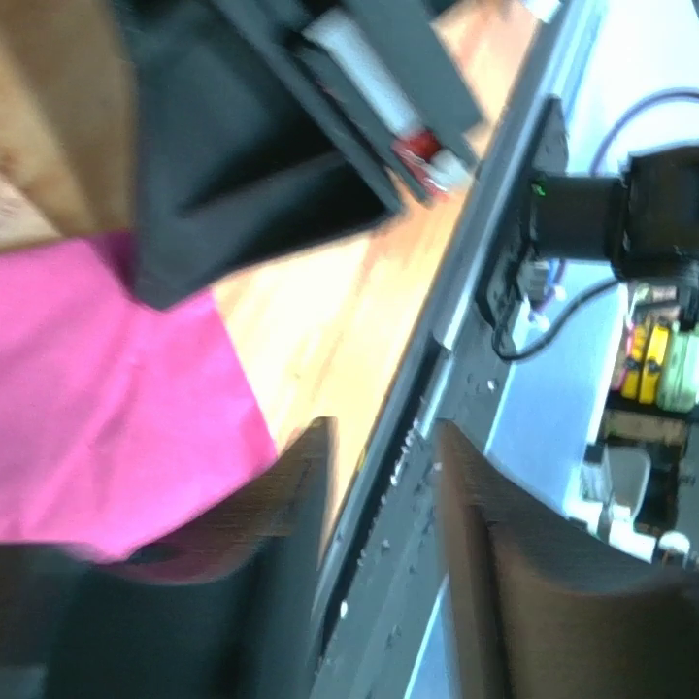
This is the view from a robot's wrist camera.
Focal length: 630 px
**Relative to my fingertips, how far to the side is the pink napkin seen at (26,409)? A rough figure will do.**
89mm left

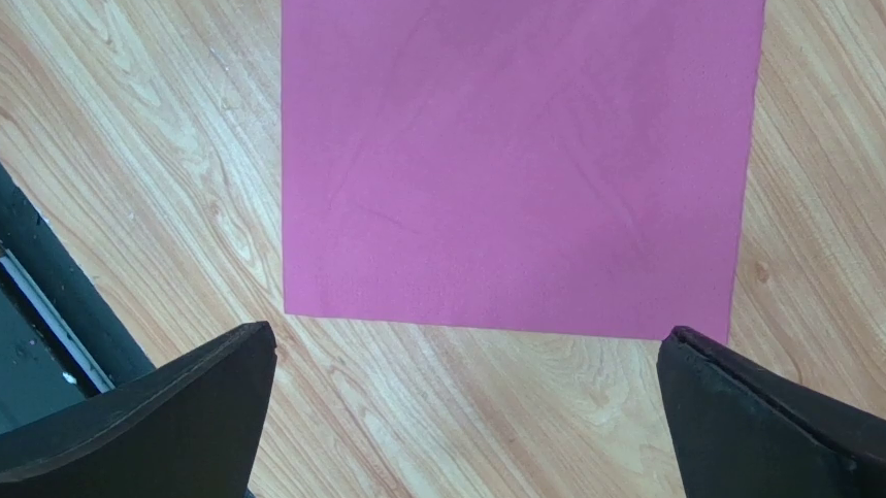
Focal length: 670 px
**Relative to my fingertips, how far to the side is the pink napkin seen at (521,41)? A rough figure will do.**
24mm right

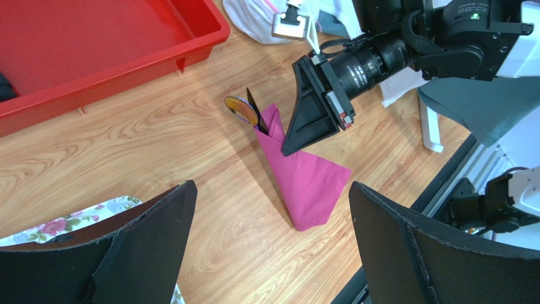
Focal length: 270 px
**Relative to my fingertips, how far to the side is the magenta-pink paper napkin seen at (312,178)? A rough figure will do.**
53mm right

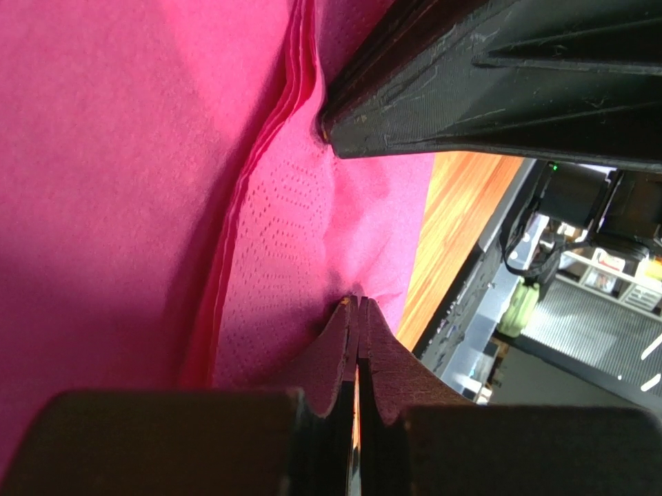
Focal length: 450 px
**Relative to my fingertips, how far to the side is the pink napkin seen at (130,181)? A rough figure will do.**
34mm left

